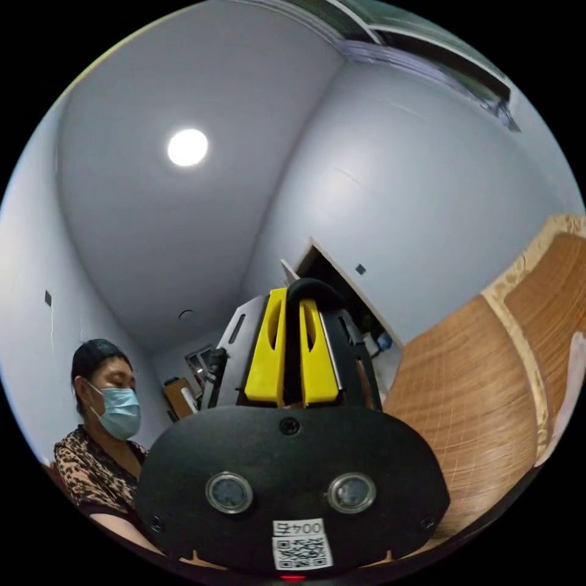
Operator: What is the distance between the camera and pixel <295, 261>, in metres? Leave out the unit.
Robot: 3.21
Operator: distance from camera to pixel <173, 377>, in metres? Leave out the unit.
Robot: 4.82
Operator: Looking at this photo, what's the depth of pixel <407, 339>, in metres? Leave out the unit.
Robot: 2.18
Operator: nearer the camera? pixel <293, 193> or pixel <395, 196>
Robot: pixel <395, 196>
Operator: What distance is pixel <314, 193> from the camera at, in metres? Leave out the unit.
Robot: 2.35
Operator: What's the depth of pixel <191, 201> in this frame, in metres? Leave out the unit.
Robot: 2.20
